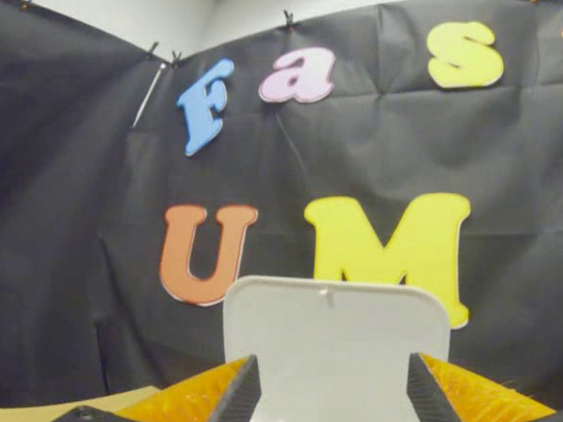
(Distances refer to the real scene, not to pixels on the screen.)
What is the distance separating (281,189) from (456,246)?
1.372 ft

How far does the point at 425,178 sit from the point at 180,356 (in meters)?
0.797

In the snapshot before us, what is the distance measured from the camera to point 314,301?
9.70 inches

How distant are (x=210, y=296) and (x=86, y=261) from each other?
52.5 centimetres

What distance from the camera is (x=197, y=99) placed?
106.0 cm

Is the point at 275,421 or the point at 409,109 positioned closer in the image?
the point at 275,421

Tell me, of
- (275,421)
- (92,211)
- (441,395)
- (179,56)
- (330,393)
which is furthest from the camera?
(179,56)

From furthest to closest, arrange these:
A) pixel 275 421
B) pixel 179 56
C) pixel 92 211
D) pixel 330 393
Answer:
1. pixel 179 56
2. pixel 92 211
3. pixel 275 421
4. pixel 330 393

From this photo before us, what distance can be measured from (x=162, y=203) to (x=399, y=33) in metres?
0.882

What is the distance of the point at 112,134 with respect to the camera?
3.628ft

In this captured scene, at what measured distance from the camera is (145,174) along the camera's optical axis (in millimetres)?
1044

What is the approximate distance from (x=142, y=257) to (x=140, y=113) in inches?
26.23

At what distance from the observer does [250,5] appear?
1.651 meters

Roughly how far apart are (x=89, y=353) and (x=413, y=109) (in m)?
1.279

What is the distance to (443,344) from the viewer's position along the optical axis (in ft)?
0.654

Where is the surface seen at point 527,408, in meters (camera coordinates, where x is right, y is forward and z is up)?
(0.081, 0.070, -0.080)

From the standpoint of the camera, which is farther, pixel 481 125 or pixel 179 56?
pixel 179 56

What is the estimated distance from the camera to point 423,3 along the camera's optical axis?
71.2 cm

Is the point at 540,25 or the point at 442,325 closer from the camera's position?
the point at 442,325

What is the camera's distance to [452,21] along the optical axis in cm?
65.7

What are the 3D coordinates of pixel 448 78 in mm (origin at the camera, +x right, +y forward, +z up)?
(373, 633, 354)

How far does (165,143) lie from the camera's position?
1060 mm

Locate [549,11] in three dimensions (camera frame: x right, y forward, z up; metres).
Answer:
(0.671, 0.489, 0.618)
